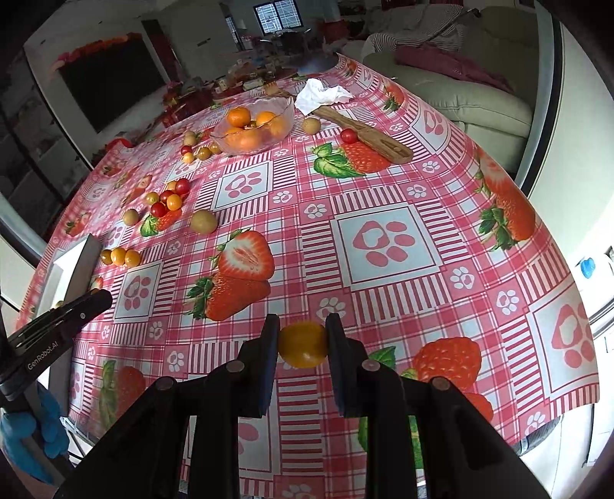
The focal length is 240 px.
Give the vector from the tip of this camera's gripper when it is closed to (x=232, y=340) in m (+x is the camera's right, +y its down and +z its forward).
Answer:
(-0.050, 0.019, 0.028)

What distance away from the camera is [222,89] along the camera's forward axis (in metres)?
1.511

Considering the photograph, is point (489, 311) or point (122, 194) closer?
point (489, 311)

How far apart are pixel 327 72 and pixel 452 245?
2.010ft

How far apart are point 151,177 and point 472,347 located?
537 millimetres

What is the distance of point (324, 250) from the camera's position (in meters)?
0.182

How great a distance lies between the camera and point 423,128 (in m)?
0.217

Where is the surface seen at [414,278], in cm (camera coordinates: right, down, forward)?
(7.9, 1.1, 15.1)

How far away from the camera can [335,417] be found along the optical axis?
11.4 centimetres

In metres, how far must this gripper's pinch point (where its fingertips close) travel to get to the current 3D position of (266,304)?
0.047

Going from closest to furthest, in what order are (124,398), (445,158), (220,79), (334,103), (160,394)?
(160,394)
(124,398)
(445,158)
(334,103)
(220,79)

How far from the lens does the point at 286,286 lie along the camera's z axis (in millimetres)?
172

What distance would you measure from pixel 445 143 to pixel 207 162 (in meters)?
0.331

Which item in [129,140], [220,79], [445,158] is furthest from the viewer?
[129,140]

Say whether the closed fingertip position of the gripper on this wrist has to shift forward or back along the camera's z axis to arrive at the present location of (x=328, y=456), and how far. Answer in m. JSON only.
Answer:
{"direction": "back", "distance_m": 0.029}

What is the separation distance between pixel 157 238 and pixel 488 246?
0.341 m

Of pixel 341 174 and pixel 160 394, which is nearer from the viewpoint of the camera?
pixel 160 394

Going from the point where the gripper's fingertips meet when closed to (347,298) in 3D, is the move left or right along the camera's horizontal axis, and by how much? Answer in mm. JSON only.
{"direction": "right", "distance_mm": 30}

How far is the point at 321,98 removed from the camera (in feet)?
1.040

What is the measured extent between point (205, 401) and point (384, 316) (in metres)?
0.119

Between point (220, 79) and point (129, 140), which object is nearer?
point (220, 79)

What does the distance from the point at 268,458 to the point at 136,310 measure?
190 mm

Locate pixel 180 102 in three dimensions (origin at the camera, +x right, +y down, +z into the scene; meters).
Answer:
(-1.760, -2.343, 2.529)

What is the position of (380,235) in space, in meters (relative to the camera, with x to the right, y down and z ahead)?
(0.063, -0.021, 0.177)

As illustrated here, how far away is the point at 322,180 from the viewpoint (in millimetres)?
228

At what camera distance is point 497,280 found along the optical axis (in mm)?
125

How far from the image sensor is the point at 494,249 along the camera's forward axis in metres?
0.134
